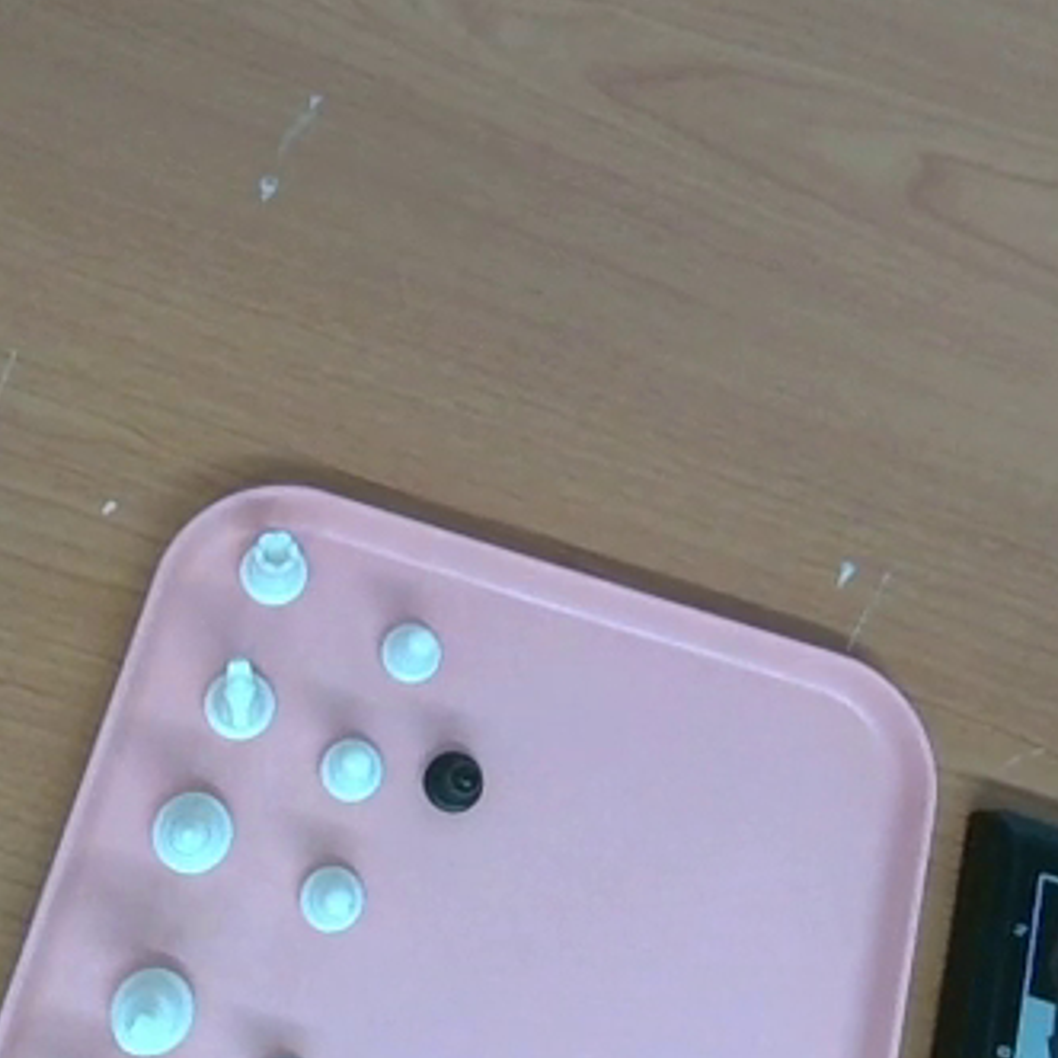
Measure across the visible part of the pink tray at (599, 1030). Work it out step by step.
Physical size ≈ 22.2 cm
Opposite edges: (52, 870), (902, 999)
Size in pixels = √((902 − 52)² + (999 − 870)²) = 860 px
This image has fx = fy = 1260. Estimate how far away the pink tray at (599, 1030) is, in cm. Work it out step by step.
Depth = focal length × physical size ÷ size in pixels = 1260 × 22.2 ÷ 860 = 32.5 cm
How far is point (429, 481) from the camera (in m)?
0.35
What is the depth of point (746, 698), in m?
0.35
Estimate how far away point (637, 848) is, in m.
0.34
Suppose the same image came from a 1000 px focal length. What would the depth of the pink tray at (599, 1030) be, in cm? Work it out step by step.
Depth = focal length × physical size ÷ size in pixels = 1000 × 22.2 ÷ 860 = 25.8 cm
